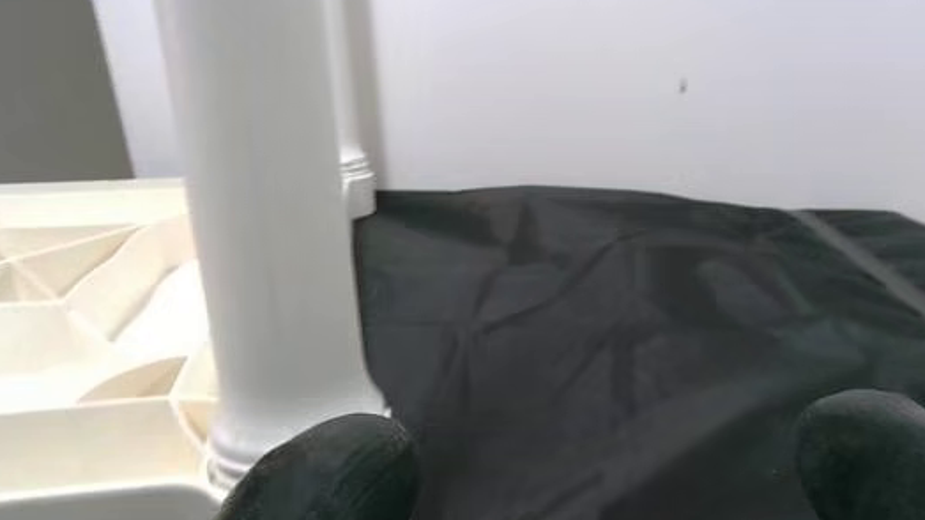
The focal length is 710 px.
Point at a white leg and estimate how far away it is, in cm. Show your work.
Pixel: (237, 7)
Endpoints: (191, 215), (342, 197)
Span in the image = sqrt((342 - 191)^2 + (215 - 197)^2) = 152 px
Real span: about 3.8 cm
Depth = focal length * real span / span in the image = 710 * 3.8 / 152 = 17.8 cm
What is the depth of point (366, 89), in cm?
64.9
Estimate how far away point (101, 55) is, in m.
0.647
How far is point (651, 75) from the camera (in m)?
0.641
